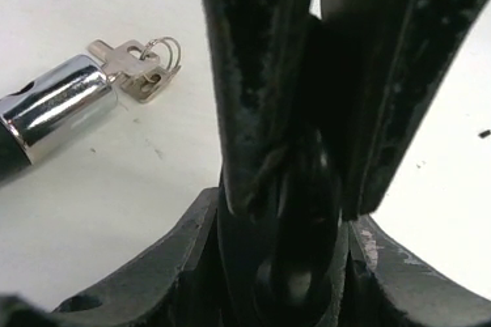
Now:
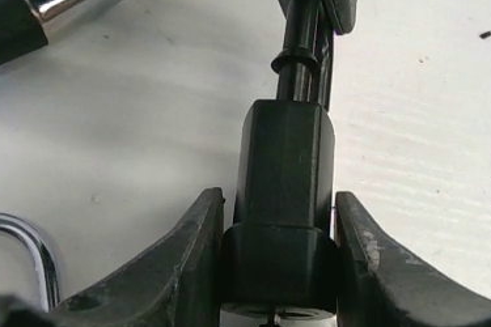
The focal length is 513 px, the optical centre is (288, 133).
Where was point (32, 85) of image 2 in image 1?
[14, 208]
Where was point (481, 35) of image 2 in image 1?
[480, 135]
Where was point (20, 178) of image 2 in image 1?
out of view
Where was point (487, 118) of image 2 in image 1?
[489, 228]
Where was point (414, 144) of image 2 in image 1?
hidden
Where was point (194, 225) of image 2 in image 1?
on the gripper
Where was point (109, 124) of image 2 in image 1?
[92, 251]
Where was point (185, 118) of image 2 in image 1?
hidden
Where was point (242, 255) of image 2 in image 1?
on the gripper
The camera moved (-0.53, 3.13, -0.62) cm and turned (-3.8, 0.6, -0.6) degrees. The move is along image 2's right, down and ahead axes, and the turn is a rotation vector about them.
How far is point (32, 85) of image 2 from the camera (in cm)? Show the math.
In image 1: (14, 208)
Lens distortion: small
With the camera's turn undone = (14, 208) rotated by (3.8, -0.6, 0.6) degrees = (8, 171)
Parallax in y = 171 - 85 = 86 px
Pixels from centre = 171 - 133 = 38 px
Depth = (focal length * move down - pixels from centre * move ahead) / parallax = (513 * 3.13 - 38 * (-0.62)) / 86 = (1605.69 - (-23.56)) / 86 = 1629.25 / 86 = 18.9 cm
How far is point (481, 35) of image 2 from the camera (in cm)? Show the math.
In image 1: (480, 135)
Lens distortion: small
With the camera's turn undone = (480, 135) rotated by (3.8, -0.6, 0.6) degrees = (474, 103)
Parallax in y = 103 - 35 = 68 px
Pixels from centre = 103 - 133 = -30 px
Depth = (focal length * move down - pixels from centre * move ahead) / parallax = (513 * 3.13 - (-30) * (-0.62)) / 68 = (1605.69 - 18.6) / 68 = 1587.09 / 68 = 23.3 cm
